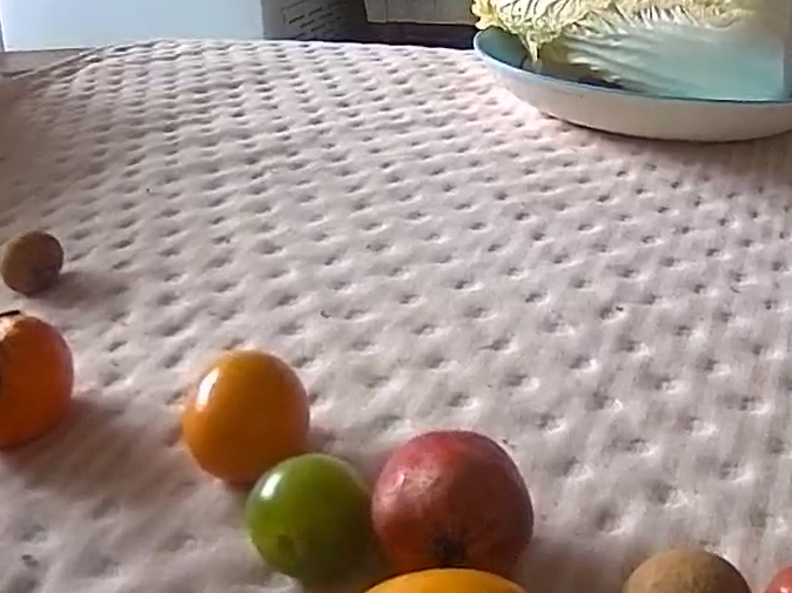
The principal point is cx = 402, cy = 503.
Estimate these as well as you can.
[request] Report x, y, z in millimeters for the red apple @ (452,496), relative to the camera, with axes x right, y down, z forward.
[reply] (4, 15, 170)
